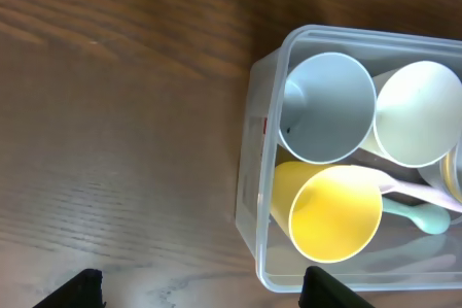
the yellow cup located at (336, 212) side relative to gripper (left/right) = Right.
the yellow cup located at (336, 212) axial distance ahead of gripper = 16.8 cm.
